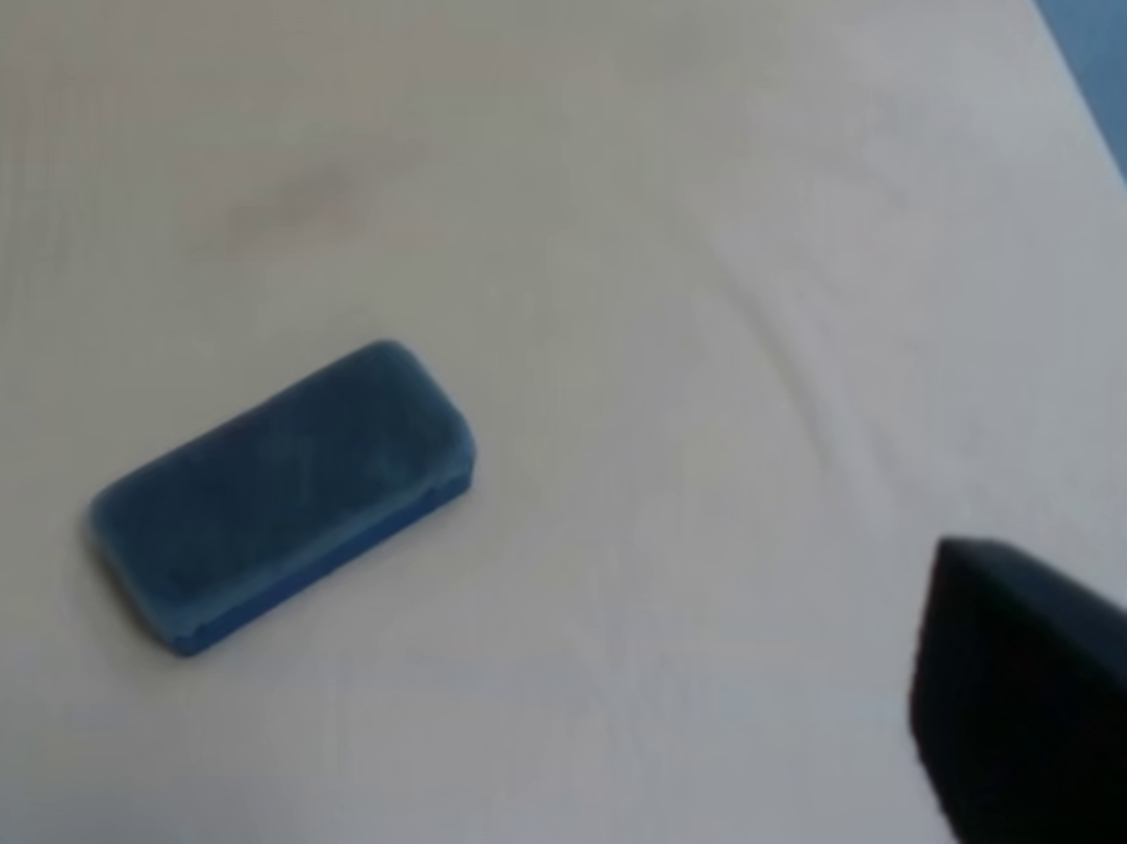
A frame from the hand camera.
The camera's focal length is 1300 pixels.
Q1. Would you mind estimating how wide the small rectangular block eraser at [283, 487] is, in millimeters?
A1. 55 mm

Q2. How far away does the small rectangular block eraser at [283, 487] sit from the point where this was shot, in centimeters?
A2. 38.5 cm

